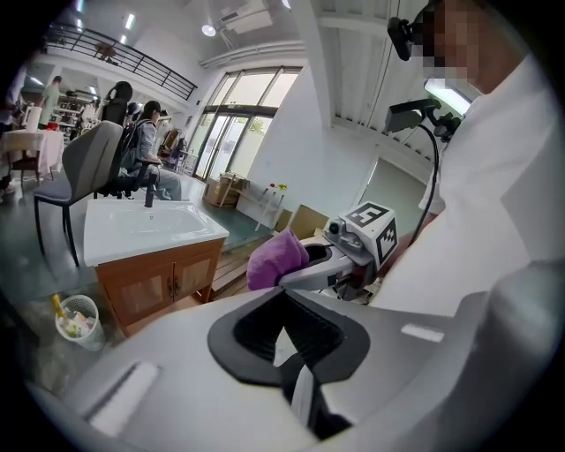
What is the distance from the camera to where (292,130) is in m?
2.603

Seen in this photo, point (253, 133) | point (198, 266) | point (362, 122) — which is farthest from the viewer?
point (253, 133)

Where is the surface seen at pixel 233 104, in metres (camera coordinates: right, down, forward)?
(-1.582, -3.922, 3.343)

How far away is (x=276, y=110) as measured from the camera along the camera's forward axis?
9.672 feet

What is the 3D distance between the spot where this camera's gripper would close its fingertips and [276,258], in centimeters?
6.1

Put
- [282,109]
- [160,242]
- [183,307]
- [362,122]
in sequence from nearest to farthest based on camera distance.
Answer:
[160,242], [183,307], [362,122], [282,109]

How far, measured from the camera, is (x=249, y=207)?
2.909 metres

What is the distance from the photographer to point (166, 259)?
413 millimetres

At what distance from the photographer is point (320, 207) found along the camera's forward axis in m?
2.577

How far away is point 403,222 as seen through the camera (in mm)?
2143

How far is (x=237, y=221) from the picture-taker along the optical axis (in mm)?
2336

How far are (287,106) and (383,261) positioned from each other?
376.2 centimetres

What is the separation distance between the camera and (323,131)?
2402mm

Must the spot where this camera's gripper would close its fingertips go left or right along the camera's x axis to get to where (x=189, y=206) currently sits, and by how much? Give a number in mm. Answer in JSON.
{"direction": "left", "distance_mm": 608}

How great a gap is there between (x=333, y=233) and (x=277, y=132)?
3.294 metres

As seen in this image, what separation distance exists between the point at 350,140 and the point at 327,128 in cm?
55.0

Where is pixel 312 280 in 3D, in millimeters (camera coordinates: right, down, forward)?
(38, 69, 154)

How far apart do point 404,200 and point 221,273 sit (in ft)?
10.917

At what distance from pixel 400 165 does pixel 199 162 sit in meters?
5.647

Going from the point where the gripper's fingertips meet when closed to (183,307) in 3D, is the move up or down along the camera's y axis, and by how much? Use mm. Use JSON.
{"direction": "down", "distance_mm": 545}

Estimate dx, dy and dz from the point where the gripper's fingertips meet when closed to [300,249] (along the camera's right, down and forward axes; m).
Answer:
(0.018, -0.019, 0.069)

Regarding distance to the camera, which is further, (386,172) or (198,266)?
(386,172)

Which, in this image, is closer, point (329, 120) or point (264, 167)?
point (329, 120)

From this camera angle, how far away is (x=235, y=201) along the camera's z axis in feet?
9.734

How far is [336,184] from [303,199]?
73.8 cm

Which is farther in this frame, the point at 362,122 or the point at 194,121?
the point at 194,121

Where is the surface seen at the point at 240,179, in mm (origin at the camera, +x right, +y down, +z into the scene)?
(-909, -984, 2782)
